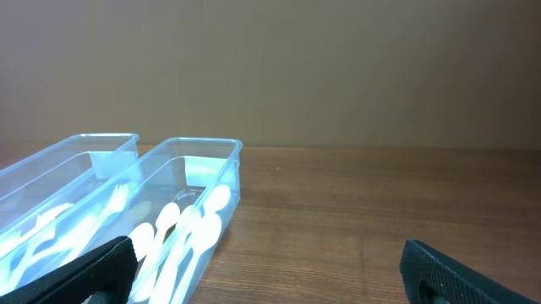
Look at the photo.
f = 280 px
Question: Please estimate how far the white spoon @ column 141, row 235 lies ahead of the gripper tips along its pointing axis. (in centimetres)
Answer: 20.8 centimetres

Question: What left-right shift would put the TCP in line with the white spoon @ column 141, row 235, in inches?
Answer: left 6.6 inches

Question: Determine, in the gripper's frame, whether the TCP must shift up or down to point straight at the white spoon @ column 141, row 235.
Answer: down

